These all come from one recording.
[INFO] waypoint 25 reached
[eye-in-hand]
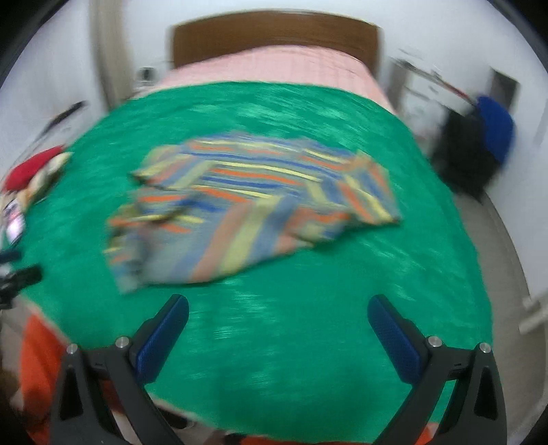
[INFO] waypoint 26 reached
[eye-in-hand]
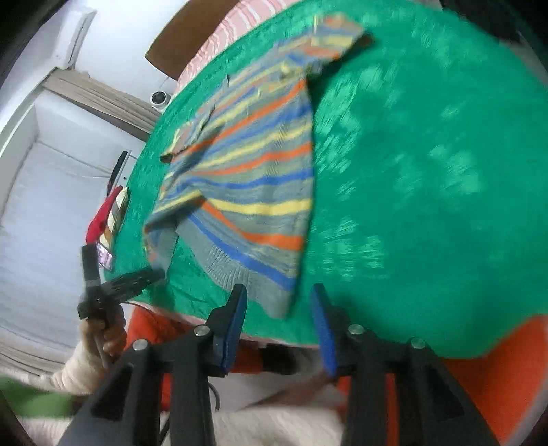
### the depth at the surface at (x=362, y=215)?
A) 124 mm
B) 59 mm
A

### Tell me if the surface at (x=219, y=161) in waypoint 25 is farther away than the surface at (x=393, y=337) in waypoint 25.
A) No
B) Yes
B

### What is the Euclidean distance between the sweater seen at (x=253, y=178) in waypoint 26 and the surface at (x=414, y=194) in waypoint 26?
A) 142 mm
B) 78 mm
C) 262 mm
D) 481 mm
A

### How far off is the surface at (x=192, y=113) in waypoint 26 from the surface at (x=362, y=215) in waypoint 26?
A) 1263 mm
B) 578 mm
B

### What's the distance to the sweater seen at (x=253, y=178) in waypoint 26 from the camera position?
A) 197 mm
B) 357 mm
A

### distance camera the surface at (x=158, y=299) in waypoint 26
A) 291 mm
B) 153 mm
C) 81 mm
A

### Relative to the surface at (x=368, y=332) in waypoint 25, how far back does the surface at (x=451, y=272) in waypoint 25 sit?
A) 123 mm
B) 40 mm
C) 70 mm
B

